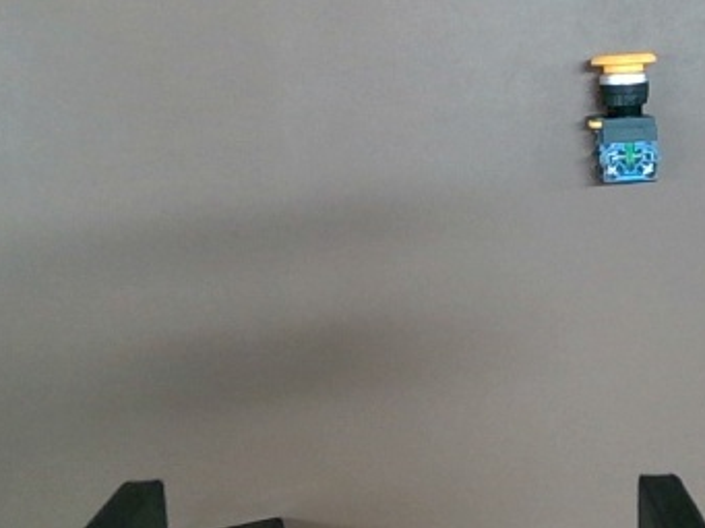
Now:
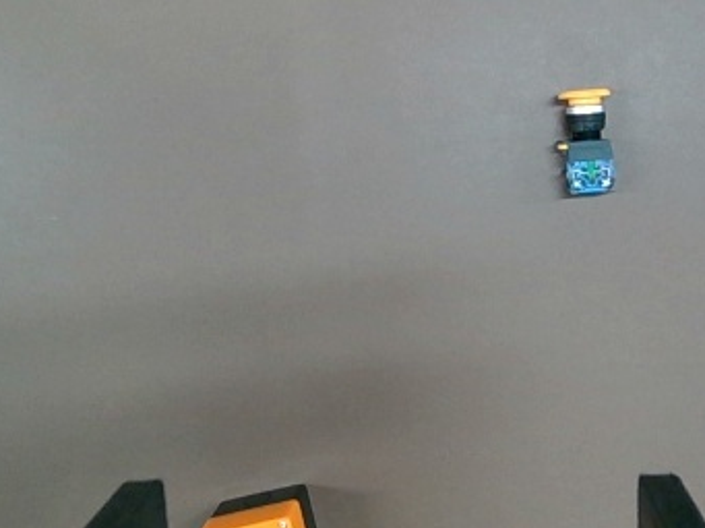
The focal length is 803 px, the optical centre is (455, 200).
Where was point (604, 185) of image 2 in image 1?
[645, 172]
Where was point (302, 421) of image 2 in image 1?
[278, 446]
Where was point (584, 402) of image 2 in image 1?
[612, 427]
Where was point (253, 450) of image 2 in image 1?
[219, 479]
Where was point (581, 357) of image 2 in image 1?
[611, 374]
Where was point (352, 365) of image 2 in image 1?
[337, 382]
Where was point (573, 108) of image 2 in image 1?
[609, 77]
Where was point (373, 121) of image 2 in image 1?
[363, 89]
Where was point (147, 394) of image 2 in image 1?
[93, 413]
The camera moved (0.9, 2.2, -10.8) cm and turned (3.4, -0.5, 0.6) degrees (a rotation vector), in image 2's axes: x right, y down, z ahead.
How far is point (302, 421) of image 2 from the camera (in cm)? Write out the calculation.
In image 1: (278, 446)
Lens distortion: small
Corrected for the turn = (278, 446) rotated by (-3.4, 0.5, -0.6) degrees = (285, 500)
Parallax in y = 500 - 421 = 79 px
Pixels from centre = 500 - 200 = 300 px
Depth = (focal length × move down - pixels from centre × move ahead) / parallax = (803 × 2.2 - 300 × (-10.8)) / 79 = (1766.6 - (-3240)) / 79 = 5006.6 / 79 = 63.4 cm
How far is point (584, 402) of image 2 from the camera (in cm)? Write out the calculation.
In image 1: (612, 427)
Lens distortion: small
Corrected for the turn = (612, 427) rotated by (-3.4, 0.5, -0.6) degrees = (625, 478)
Parallax in y = 478 - 402 = 76 px
Pixels from centre = 478 - 200 = 278 px
Depth = (focal length × move down - pixels from centre × move ahead) / parallax = (803 × 2.2 - 278 × (-10.8)) / 76 = (1766.6 - (-3002.4)) / 76 = 4769 / 76 = 62.8 cm
